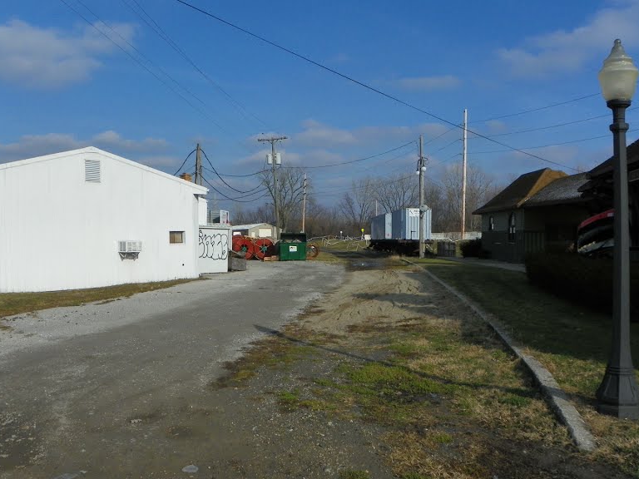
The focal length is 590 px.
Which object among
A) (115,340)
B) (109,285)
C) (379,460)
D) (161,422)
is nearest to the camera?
(379,460)

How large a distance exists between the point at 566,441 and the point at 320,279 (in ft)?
65.6

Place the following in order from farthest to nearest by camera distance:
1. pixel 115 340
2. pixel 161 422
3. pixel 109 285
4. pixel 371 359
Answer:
pixel 109 285
pixel 115 340
pixel 371 359
pixel 161 422

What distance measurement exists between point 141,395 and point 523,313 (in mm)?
8655

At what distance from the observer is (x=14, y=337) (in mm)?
10784

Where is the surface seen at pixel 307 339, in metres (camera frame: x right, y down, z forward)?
(-0.22, 1.78, 10.51)

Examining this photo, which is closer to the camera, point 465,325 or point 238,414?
point 238,414

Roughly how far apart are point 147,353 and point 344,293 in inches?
397

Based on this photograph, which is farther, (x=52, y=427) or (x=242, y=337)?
(x=242, y=337)

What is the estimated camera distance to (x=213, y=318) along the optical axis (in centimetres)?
1317

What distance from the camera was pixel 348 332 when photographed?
37.3 feet

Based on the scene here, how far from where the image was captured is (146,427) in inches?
218

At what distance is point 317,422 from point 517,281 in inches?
620

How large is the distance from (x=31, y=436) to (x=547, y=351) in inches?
265

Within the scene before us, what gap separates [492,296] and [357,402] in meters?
10.2

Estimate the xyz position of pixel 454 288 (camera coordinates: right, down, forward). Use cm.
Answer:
(404, 148, 1792)

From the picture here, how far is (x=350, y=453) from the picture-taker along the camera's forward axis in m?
4.91

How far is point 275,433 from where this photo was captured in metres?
5.37

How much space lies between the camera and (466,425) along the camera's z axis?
567 cm

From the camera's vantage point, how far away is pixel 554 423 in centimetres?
566

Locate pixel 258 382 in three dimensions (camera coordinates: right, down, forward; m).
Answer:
(-0.76, 1.77, 7.31)

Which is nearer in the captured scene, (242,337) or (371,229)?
(242,337)

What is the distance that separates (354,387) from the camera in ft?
22.9
